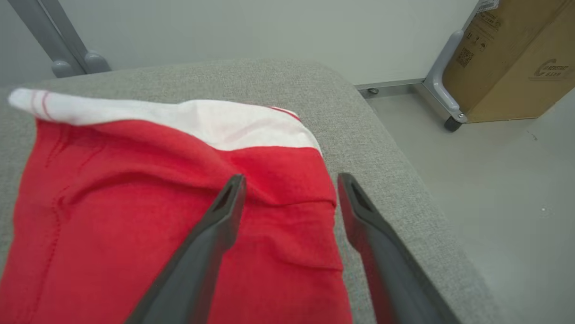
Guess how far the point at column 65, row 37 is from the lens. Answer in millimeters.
405 millimeters
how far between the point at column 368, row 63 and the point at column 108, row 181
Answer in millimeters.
629 millimeters
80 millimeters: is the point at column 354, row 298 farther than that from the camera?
Yes
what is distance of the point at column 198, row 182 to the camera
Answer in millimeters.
136 millimeters
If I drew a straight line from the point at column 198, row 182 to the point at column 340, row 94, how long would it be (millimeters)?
158 millimeters
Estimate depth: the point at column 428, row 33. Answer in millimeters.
567 millimeters
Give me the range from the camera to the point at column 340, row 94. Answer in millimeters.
226 millimeters
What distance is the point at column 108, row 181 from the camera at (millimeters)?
136 millimeters
